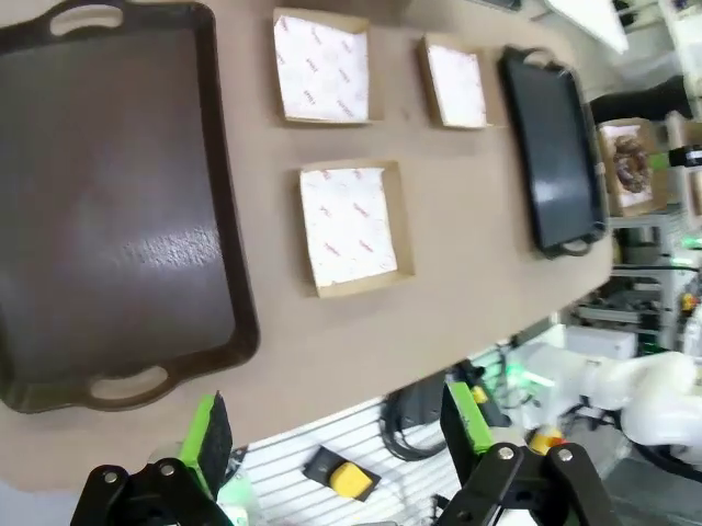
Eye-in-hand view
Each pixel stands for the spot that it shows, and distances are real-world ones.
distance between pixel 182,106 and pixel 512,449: 16 inches.
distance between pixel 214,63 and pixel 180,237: 7 inches.
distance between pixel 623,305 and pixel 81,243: 99 inches.
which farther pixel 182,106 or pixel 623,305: Pixel 623,305.
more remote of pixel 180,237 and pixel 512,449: Pixel 180,237.
